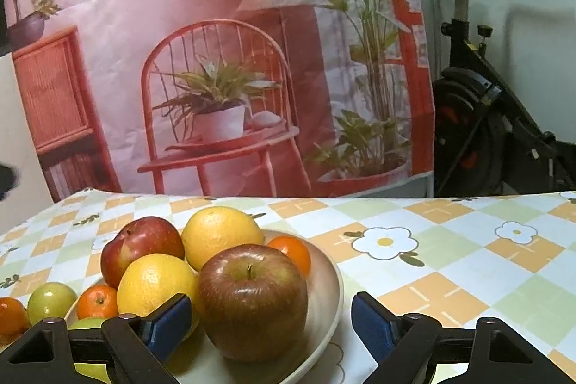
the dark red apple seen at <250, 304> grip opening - 2.2 inches
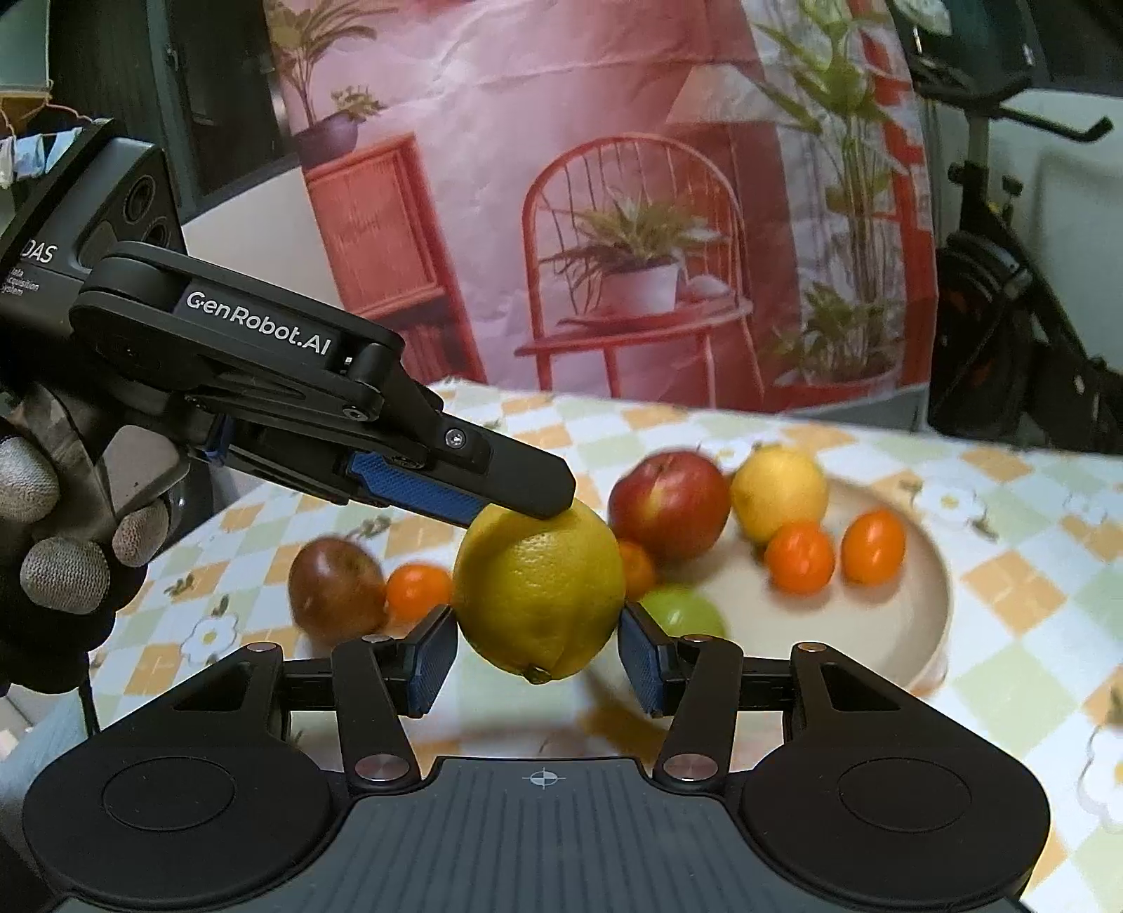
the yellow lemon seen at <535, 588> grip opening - 1.8 inches
